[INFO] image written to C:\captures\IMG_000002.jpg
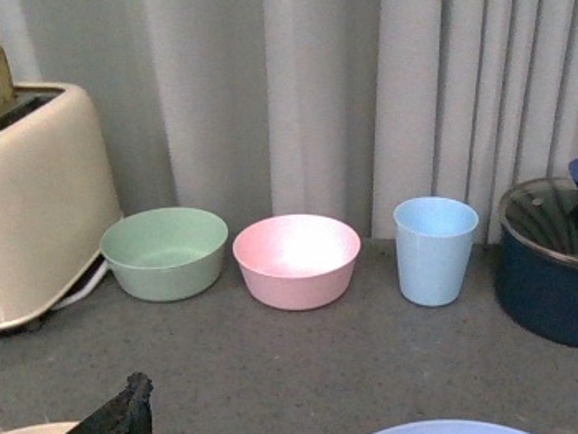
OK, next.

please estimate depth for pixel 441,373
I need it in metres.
0.51 m.
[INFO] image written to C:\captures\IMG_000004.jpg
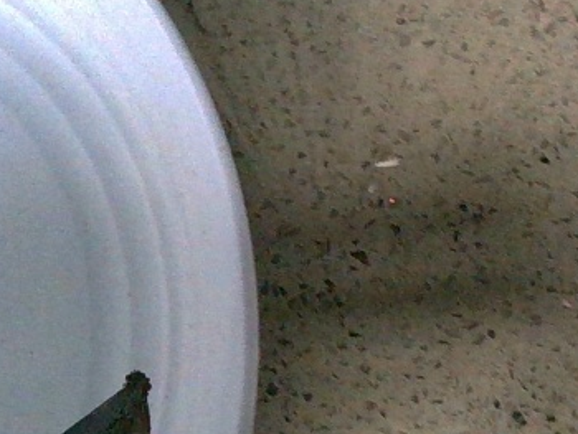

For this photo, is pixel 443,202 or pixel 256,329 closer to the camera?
Pixel 256,329.
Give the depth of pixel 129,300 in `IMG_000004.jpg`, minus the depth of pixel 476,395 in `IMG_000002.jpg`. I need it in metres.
-0.35 m.
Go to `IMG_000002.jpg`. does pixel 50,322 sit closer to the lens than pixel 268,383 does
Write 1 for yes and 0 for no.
0
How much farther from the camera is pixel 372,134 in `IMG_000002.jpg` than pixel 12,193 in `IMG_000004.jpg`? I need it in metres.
0.55 m.
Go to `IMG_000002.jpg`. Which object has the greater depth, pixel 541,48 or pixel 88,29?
Pixel 88,29.
